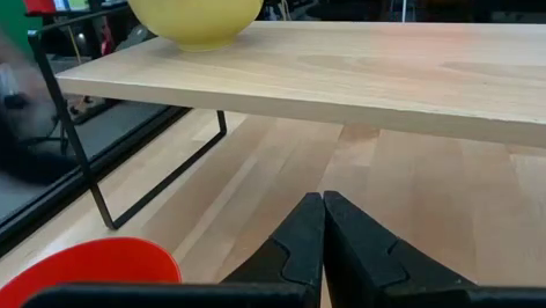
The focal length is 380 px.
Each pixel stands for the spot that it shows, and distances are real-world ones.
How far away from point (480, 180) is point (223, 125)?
12.61 inches

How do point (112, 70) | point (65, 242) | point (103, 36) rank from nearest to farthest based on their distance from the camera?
point (112, 70), point (65, 242), point (103, 36)

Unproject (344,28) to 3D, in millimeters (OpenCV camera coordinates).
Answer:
(65, -115, 338)

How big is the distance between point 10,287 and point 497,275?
0.326 metres

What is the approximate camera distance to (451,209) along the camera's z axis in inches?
13.41

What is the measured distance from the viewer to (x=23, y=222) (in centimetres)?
36.1

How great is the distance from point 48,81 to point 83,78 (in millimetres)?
30

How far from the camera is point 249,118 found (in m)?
0.550

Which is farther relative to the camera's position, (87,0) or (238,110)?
(87,0)

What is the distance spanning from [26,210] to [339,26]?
354 mm

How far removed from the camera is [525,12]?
37.56 inches

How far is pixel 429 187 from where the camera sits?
0.373 m

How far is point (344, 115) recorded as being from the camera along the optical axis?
188 mm

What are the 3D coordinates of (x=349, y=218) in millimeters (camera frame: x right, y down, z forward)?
(18, 15, 87)

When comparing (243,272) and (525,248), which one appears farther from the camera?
(525,248)

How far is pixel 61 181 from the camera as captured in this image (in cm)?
40.5

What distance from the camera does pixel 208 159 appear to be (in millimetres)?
456

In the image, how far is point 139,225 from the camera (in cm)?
36.1

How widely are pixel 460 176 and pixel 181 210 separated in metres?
0.287

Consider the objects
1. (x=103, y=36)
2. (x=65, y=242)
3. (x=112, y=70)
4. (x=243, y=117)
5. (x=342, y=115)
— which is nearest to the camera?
(x=342, y=115)

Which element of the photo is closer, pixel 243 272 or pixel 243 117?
pixel 243 272

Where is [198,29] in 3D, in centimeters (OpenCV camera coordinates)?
(-5.4, -9.0, 27.1)

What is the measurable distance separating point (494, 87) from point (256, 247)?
217 millimetres
